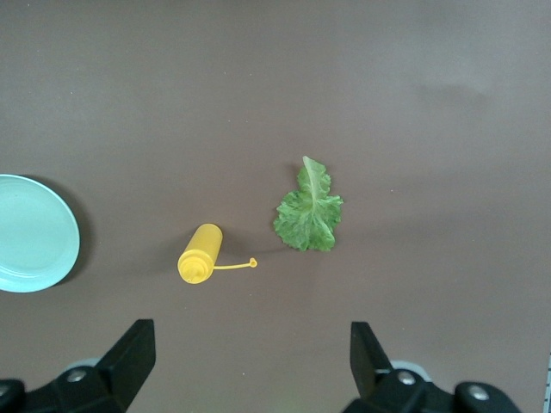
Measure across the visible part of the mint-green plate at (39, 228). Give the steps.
True span: about 18.1 cm
Edges: (40, 183), (40, 289)
Apparent span = 289 - 183 = 106 px
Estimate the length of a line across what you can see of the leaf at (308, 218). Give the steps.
True span: about 13.7 cm
Edges: (294, 247), (330, 178)
Apparent span = sqrt((330 - 294)^2 + (247 - 178)^2) = 78 px
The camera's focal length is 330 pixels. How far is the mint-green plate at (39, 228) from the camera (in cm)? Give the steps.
Distance from the camera = focal length * true span / apparent span = 330 * 18.1 / 106 = 56.3 cm
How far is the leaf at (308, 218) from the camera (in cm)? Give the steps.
Distance from the camera = focal length * true span / apparent span = 330 * 13.7 / 78 = 58.0 cm
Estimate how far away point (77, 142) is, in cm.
52.9
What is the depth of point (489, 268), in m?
0.639
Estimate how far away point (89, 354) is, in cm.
61.6
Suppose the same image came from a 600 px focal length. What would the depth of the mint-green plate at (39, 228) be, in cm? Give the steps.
Distance from the camera = focal length * true span / apparent span = 600 * 18.1 / 106 = 102.5 cm
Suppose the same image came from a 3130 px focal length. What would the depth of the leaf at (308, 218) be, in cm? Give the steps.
Distance from the camera = focal length * true span / apparent span = 3130 * 13.7 / 78 = 549.8 cm
